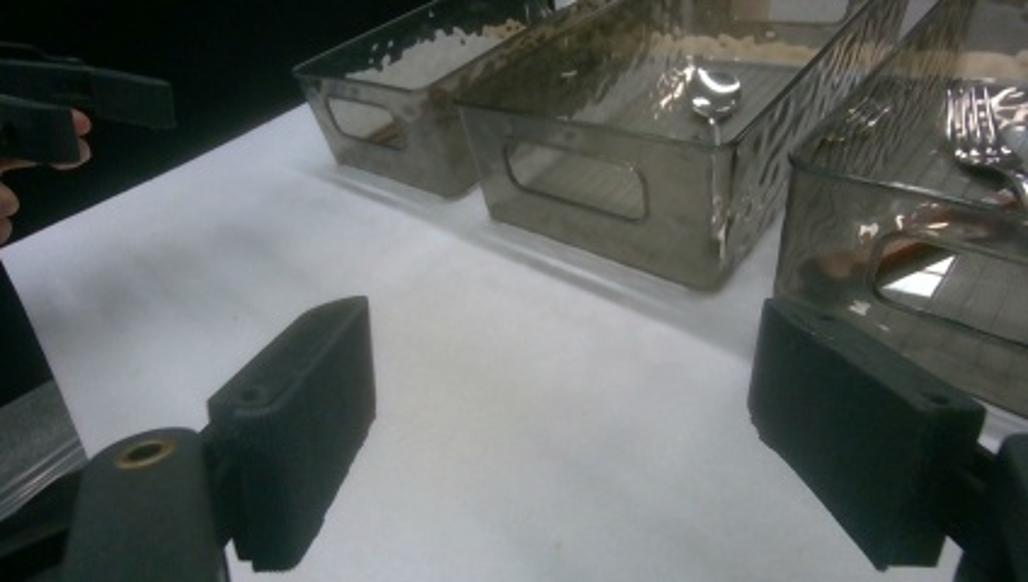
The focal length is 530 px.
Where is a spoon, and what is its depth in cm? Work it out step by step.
Pixel: (716, 86)
Endpoints: (690, 95), (732, 112)
Span in pixels = sqrt((732 - 690)^2 + (112 - 95)^2) = 45 px
True span ≈ 3.1 cm
Distance = focal length * true span / span in pixels = 530 * 3.1 / 45 = 36.5 cm
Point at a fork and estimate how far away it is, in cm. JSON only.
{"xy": [983, 151], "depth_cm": 28.5}
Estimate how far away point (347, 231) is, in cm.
35.2
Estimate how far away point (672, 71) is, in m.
0.43
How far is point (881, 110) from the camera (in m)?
0.24
